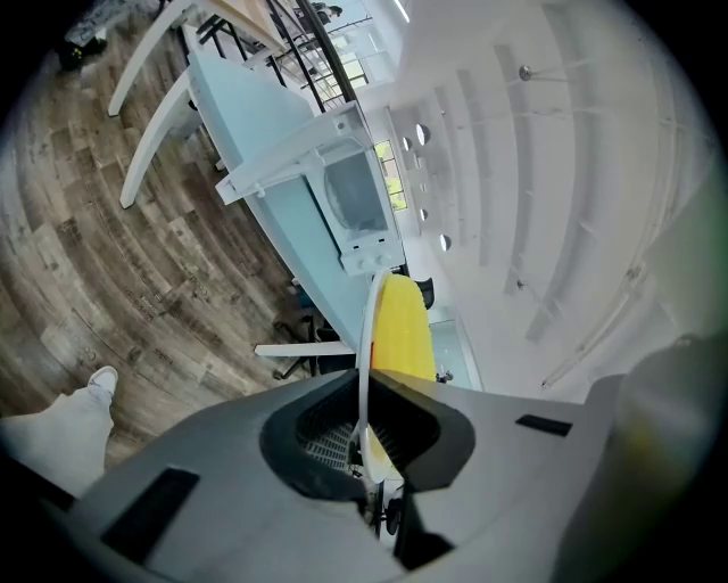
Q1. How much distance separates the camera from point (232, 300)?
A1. About 906 millimetres.

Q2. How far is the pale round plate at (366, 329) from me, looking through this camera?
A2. About 105 millimetres.

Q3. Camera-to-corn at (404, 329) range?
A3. About 114 millimetres.

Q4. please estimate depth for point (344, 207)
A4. About 645 millimetres.

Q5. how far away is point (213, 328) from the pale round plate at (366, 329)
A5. About 1054 millimetres.

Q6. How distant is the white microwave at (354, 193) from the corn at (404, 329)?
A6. About 614 millimetres.

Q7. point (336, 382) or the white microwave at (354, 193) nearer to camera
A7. Point (336, 382).

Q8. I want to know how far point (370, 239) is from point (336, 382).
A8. About 595 millimetres.

